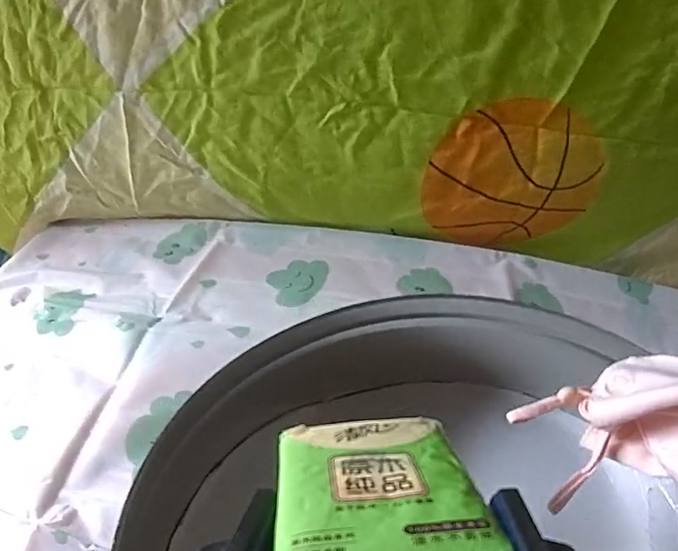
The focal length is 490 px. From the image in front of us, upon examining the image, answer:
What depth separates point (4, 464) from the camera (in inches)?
8.11

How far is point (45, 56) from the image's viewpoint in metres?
0.33

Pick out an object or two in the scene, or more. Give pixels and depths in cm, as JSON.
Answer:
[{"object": "green tissue pack", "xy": [389, 533], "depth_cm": 8.6}, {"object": "cloud-print sheet", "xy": [1, 405], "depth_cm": 24.2}, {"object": "round tin", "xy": [143, 503], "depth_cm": 14.3}]

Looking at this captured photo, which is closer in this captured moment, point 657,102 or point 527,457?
point 527,457

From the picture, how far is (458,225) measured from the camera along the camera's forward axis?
1.333ft

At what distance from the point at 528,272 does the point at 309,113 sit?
0.22 meters

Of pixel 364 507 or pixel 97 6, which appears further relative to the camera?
pixel 97 6

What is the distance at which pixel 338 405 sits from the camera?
0.807 ft

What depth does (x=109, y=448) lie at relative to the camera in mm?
224

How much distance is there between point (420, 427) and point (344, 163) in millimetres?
280

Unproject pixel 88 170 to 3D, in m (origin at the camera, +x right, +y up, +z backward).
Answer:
(-0.226, 0.104, -0.397)

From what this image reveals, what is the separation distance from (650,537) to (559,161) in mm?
281

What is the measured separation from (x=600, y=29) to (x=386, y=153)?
0.627 ft

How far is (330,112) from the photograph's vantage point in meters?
0.36

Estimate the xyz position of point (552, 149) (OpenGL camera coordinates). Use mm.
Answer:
(161, 105, -348)

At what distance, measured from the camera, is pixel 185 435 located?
0.17 metres

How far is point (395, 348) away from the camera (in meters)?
0.24

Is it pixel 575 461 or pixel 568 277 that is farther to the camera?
pixel 568 277
